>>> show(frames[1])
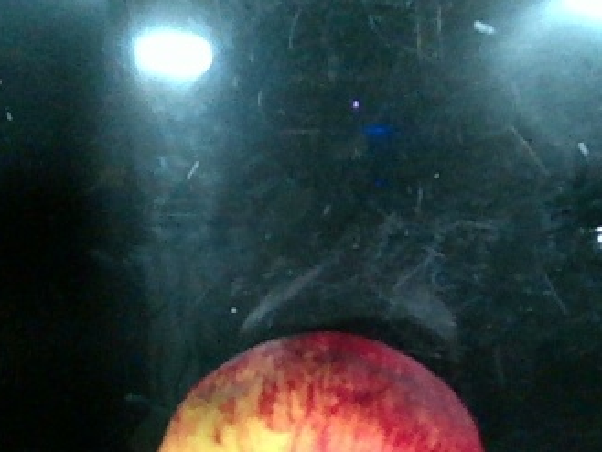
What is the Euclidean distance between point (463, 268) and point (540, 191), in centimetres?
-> 2.5 cm
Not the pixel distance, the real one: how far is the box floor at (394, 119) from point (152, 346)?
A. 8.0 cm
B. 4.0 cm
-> A. 8.0 cm
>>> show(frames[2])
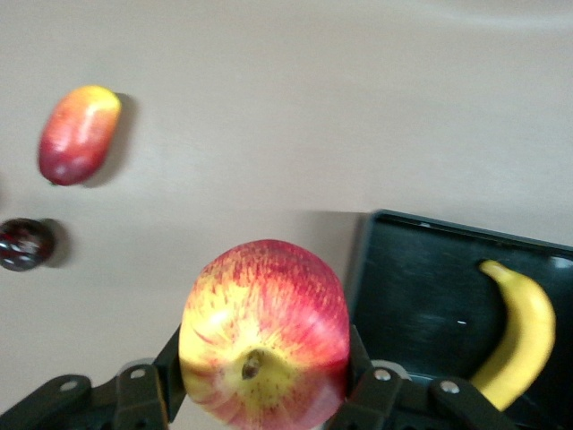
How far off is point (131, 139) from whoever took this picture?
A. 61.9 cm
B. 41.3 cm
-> B. 41.3 cm
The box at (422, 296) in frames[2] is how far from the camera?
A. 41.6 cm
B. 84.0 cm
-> A. 41.6 cm
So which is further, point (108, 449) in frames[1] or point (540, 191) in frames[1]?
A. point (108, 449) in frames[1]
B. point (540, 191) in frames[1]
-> A. point (108, 449) in frames[1]
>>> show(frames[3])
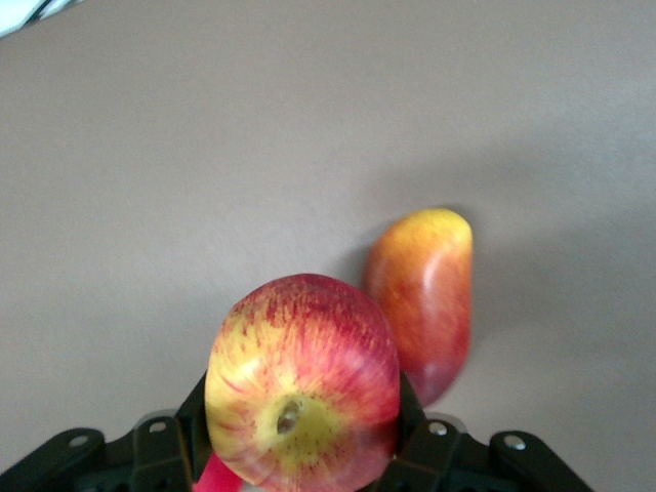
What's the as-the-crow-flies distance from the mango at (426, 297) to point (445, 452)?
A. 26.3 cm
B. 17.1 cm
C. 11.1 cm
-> C. 11.1 cm
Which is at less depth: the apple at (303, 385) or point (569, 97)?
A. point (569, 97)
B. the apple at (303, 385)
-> B. the apple at (303, 385)
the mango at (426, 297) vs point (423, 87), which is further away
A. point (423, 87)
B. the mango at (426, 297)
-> A. point (423, 87)
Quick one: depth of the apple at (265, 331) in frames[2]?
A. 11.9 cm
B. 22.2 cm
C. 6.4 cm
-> A. 11.9 cm
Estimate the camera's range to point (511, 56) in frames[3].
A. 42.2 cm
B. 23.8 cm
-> B. 23.8 cm
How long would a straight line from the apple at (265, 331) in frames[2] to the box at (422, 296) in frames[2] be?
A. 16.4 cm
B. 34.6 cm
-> B. 34.6 cm
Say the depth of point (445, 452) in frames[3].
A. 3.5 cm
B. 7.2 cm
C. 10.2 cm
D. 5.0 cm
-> C. 10.2 cm
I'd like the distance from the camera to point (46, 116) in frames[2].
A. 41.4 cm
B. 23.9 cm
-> A. 41.4 cm
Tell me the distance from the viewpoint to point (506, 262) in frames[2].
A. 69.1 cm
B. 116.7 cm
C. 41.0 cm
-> C. 41.0 cm
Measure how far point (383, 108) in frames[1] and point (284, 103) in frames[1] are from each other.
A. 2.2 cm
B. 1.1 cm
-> A. 2.2 cm
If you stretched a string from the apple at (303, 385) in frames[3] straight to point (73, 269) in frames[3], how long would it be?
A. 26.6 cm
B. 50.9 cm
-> A. 26.6 cm
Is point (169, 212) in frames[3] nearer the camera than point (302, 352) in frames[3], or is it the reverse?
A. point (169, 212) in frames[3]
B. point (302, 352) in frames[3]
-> B. point (302, 352) in frames[3]
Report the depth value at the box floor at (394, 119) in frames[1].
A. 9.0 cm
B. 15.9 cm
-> B. 15.9 cm
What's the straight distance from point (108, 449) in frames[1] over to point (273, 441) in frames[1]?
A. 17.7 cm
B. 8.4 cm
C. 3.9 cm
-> B. 8.4 cm
